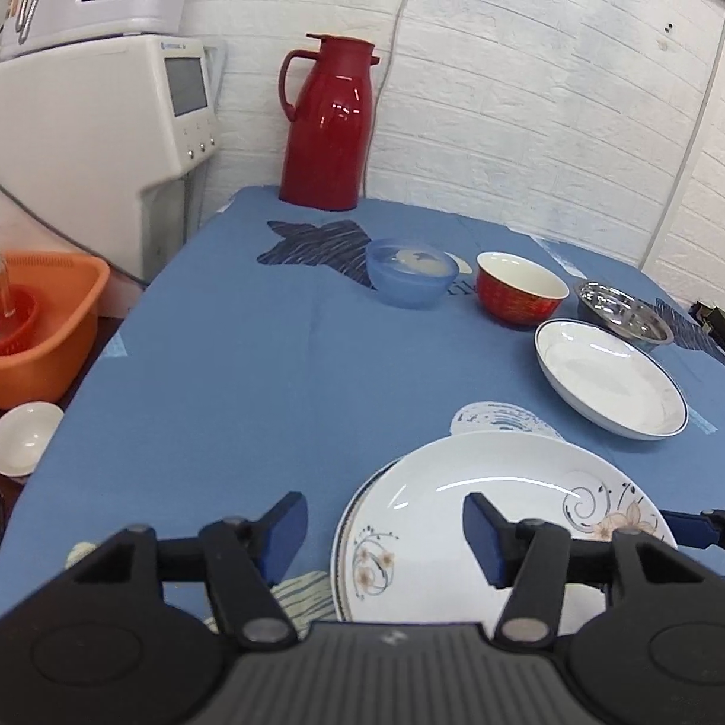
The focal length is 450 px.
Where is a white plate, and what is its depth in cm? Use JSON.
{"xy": [609, 381], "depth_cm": 43.5}
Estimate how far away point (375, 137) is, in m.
0.71
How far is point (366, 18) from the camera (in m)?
0.56
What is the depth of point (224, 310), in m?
0.38
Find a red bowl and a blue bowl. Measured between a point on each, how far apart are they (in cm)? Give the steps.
Red bowl: pixel (517, 290), depth ≈ 43.3 cm
Blue bowl: pixel (408, 277), depth ≈ 42.3 cm
Offset across the image ≈ 11.1 cm
Depth offset = 43.3 − 42.3 = 1.0 cm
Straight-line distance = √(offset across the image² + depth offset²) = √(11.1² + 1.0²) = 11.1 cm
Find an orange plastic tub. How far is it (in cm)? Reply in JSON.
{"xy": [66, 282], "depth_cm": 53.2}
